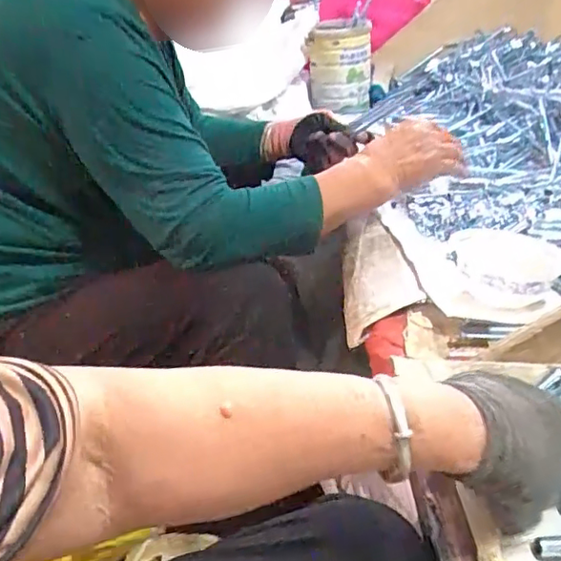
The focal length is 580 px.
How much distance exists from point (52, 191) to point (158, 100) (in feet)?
0.52

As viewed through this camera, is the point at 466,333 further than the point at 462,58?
No

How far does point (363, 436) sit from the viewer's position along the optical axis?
1.060 feet

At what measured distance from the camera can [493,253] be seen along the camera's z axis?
0.57 metres

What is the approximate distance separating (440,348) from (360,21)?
78.5 cm

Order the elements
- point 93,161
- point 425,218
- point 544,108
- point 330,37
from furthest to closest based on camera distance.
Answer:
point 330,37, point 544,108, point 425,218, point 93,161

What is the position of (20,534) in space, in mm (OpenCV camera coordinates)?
(-103, 101, 230)

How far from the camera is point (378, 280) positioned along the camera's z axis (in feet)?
2.13

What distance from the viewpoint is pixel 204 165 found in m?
0.65

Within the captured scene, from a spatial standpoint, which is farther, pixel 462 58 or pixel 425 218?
pixel 462 58

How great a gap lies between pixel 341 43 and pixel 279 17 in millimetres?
229

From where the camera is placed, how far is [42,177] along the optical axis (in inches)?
24.96

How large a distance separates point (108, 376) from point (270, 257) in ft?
1.27

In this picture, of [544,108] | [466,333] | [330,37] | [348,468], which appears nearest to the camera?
[348,468]

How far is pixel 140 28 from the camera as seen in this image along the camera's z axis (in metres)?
0.58

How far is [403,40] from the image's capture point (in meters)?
1.24

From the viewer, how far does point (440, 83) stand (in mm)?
1158

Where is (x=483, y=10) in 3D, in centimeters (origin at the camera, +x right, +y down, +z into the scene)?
(43.2, -57.5, 123.6)

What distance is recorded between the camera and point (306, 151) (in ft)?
2.94

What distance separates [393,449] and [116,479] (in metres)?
0.15

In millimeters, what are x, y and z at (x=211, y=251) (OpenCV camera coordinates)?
(-80, -34, 674)

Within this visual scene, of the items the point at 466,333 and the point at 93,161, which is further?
the point at 93,161

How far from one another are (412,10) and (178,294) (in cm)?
83.9
